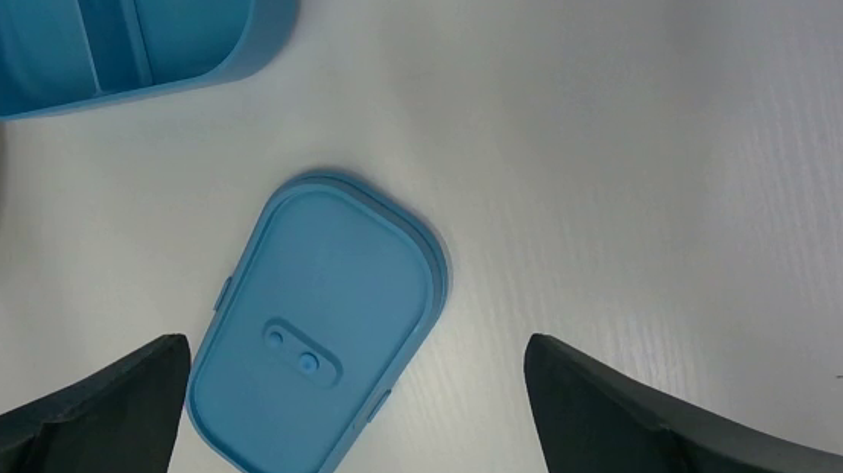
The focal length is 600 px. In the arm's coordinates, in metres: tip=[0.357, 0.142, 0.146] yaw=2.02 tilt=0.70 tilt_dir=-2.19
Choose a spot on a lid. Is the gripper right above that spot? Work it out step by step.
Lid: pixel (330, 301)
Going straight down, the gripper lands at: (473, 239)
Offset right in the image ≈ -0.069 m
Offset up in the image ≈ -0.035 m
Image right, in the arm's axes = (cos(yaw), sin(yaw)) = (cos(2.02), sin(2.02)) = (-0.434, 0.901)
Image up, in the arm's axes = (-sin(yaw), cos(yaw)) = (-0.901, -0.434)
Move = offset right * image right + offset up * image up = -0.069 * (-0.434, 0.901) + (-0.035) * (-0.901, -0.434) = (0.061, -0.047) m
New position = tip + move = (0.357, 0.142) + (0.061, -0.047) = (0.418, 0.095) m
Length of the move = sqrt(0.061^2 + (-0.047)^2) = 0.077 m
Lined up (within 0.02 m)? 0.077 >= 0.02, so no
